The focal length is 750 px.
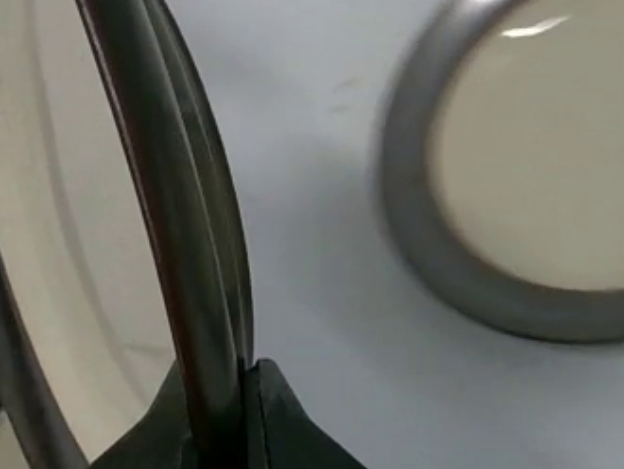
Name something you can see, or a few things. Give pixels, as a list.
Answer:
- glossy cream plate [57,180]

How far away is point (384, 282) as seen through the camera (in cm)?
39.7

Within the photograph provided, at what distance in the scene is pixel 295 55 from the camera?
19.99 inches

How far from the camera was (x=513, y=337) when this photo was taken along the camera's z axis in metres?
0.346

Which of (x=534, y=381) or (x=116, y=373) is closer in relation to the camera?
(x=116, y=373)

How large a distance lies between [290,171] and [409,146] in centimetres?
9.8

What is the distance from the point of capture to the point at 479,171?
0.378 m

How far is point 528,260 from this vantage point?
1.129 ft

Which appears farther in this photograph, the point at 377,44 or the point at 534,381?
the point at 377,44

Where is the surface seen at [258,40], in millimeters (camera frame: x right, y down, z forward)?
(-39, -139, 538)

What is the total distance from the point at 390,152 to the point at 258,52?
0.179 m

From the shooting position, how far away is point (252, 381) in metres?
0.123

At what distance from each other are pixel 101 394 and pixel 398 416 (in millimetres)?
191

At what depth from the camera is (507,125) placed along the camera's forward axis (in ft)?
1.248

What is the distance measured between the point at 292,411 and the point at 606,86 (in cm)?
30.0

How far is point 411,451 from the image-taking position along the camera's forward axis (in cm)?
35.1

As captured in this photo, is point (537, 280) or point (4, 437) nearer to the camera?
point (537, 280)

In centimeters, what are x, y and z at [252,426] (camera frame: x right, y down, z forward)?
(-0.8, 2.7, 10.4)
